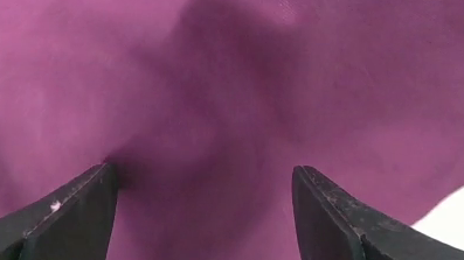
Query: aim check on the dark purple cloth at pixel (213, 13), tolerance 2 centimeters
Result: no
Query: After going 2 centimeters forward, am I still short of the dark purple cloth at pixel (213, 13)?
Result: yes
